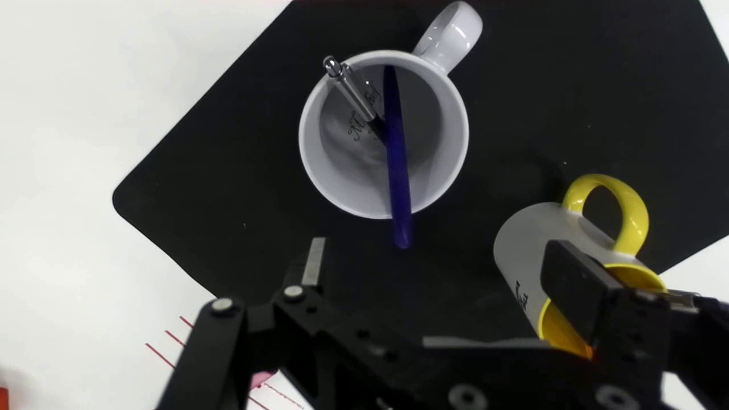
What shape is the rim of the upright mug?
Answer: It's round.
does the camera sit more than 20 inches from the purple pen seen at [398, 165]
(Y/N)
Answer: N.
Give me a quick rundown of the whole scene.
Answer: A black mat lies on a white surface, with an upright white mug on it holding a purple pen and a silver-and-black one. A second mug, white with a yellow handle and interior, lies on its side at the right. Black gripper hardware covers much of the bottom edge, and there are some red lines on the white surface at the lower left.
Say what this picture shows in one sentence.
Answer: A wrist-camera view of two mugs on a black mat over a white surface, one of them with pens in it, with black gripper parts along the bottom.
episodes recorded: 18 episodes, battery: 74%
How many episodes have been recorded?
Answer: 18 episodes
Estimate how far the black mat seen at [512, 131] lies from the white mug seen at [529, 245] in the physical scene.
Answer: 3.4 inches.
